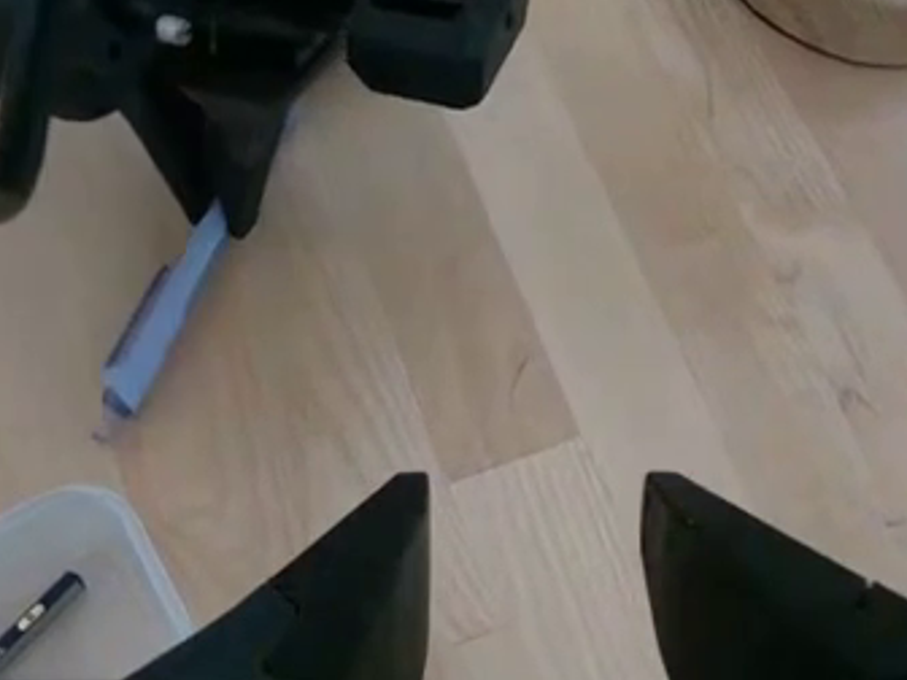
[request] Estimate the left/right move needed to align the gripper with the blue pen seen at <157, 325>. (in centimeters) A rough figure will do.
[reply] Close to 10 cm left.
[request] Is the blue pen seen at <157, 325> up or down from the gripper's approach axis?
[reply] You'd move down.
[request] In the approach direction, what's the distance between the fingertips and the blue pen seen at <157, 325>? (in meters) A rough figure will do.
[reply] Around 0.16 m forward.
